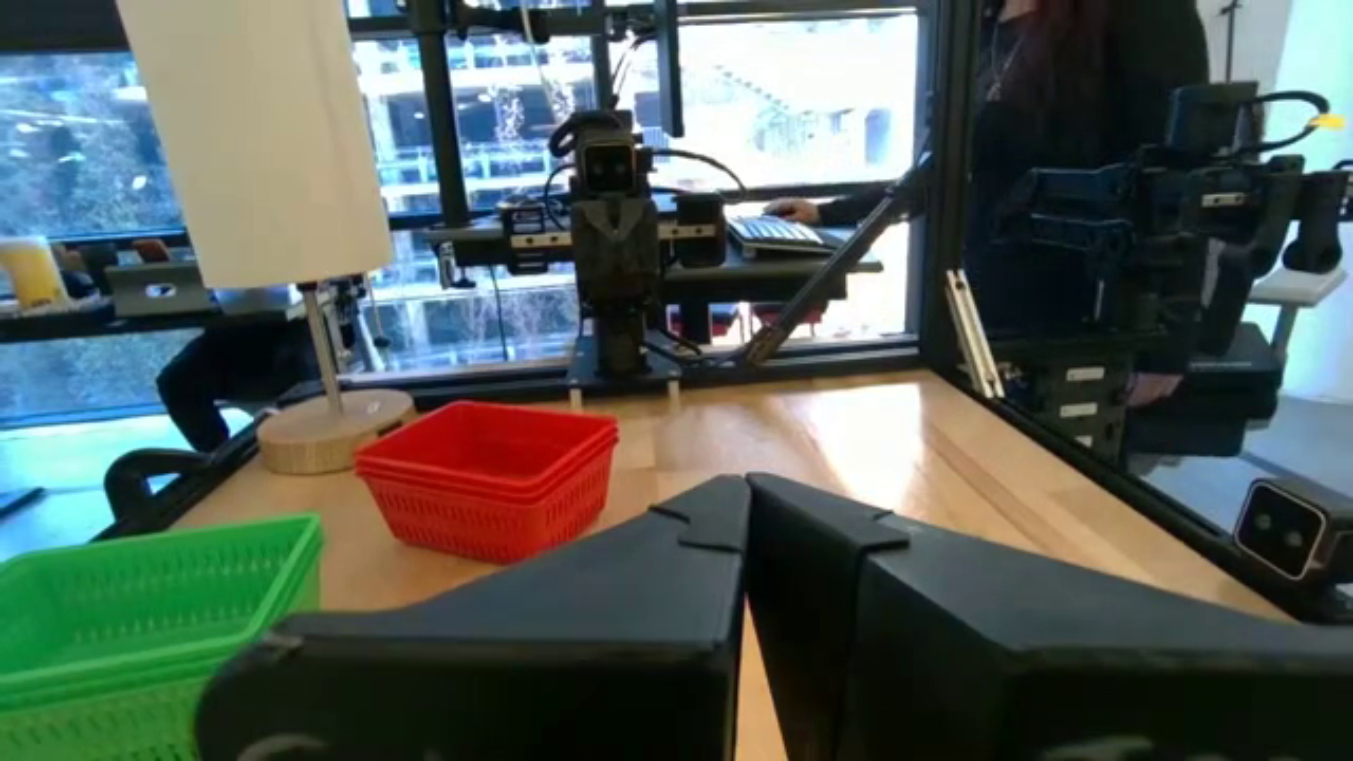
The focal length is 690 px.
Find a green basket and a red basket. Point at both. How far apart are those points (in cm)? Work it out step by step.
Green basket: pixel (130, 611), depth: about 38.2 cm
Red basket: pixel (491, 495), depth: about 43.8 cm
Gap across the image: about 19.8 cm
Depth gap = 43.8 - 38.2 = 5.6 cm
Straight-line distance = sqrt(gap across the image^2 + depth gap^2) = sqrt(19.8^2 + 5.6^2) = 20.6 cm
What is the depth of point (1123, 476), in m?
0.517
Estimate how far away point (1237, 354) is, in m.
1.072
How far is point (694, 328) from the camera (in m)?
0.982
